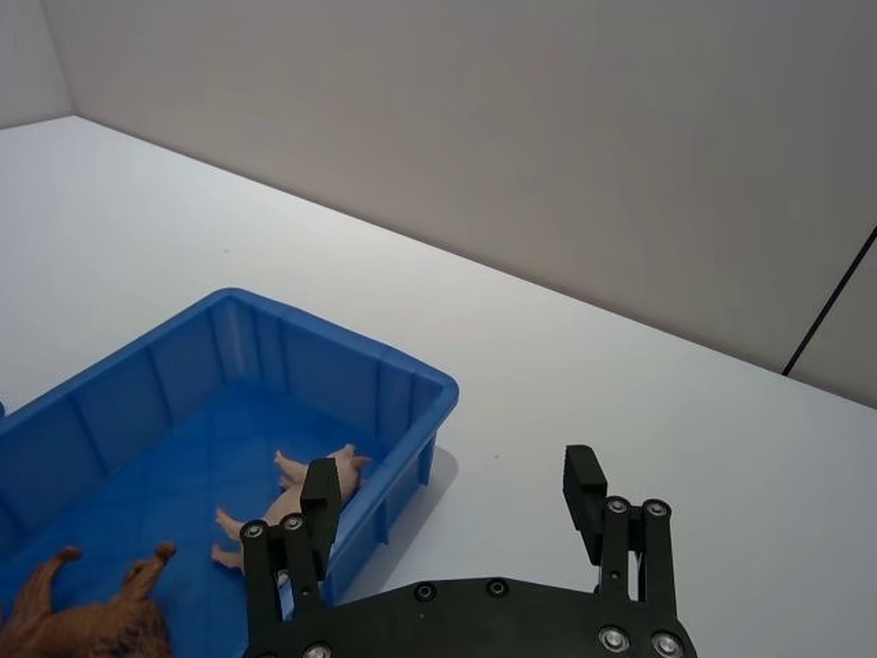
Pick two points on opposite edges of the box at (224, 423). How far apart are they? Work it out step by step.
Real size ≈ 18.0 cm
Opposite edges: (164, 604), (266, 298)
Size in the image = √((266 − 164)² + (604 − 298)²) = 323 px
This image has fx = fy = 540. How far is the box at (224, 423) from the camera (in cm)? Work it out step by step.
Distance from the camera = focal length × real size / size in the image = 540 × 18.0 / 323 = 30.1 cm
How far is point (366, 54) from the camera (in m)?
0.520
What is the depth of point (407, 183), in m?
0.570
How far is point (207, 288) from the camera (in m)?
0.485
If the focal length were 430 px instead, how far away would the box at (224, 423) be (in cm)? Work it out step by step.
Distance from the camera = focal length × real size / size in the image = 430 × 18.0 / 323 = 24.0 cm
